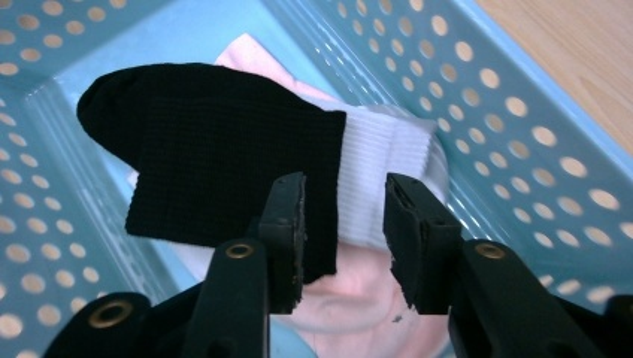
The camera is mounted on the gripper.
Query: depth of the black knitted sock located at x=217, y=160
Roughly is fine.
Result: 155 mm
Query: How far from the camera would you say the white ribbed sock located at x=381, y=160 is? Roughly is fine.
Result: 165 mm
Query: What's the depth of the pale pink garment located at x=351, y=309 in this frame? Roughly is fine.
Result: 158 mm
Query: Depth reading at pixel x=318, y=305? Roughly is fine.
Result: 158 mm
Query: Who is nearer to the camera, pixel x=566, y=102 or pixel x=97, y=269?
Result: pixel x=566, y=102
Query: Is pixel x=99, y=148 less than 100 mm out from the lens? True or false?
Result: false
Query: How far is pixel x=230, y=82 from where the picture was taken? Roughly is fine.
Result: 174 mm
